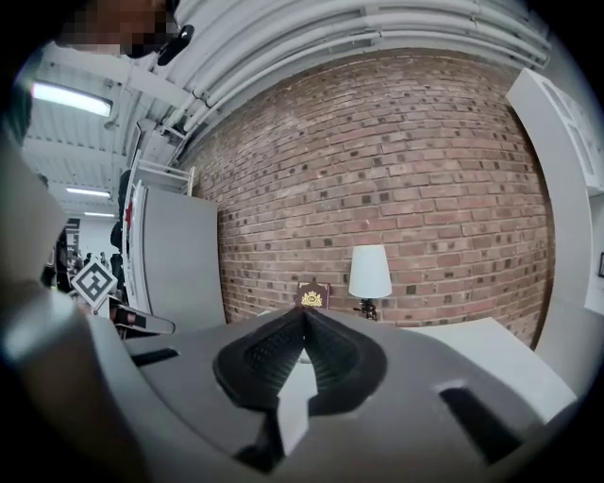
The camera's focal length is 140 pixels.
Q: From where the camera sits, does pixel (318, 207) lie nearer than pixel (235, 295)? (Y/N)
A: Y.
Q: Find a brick wall and give the pixel.
A: (274, 236)
Q: So how far away from us is pixel (206, 138) in this picture?
A: 51.9 inches.
